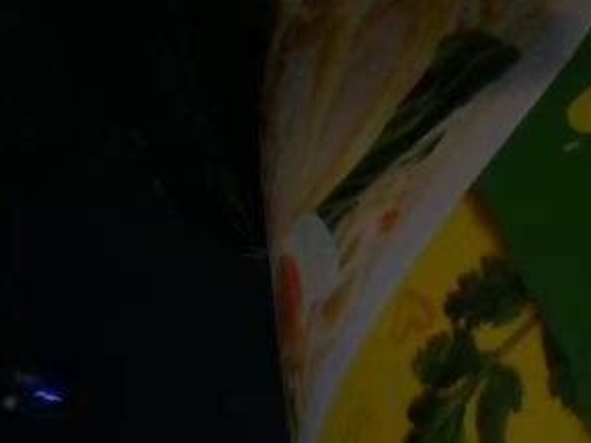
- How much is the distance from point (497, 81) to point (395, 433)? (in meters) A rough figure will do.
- I'd say 0.03 m.
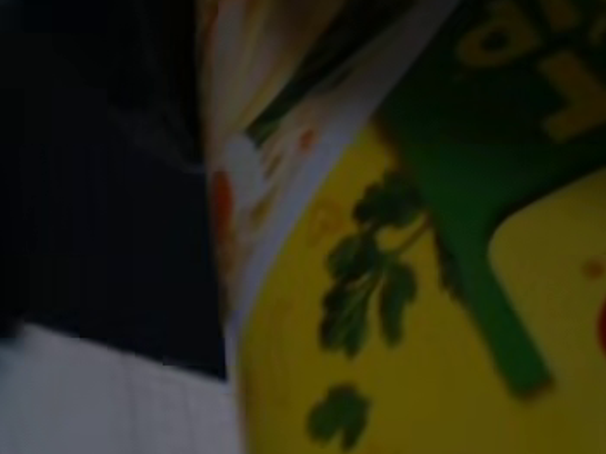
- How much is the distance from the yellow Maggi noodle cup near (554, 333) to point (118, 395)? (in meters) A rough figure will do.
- I'd say 0.75 m.
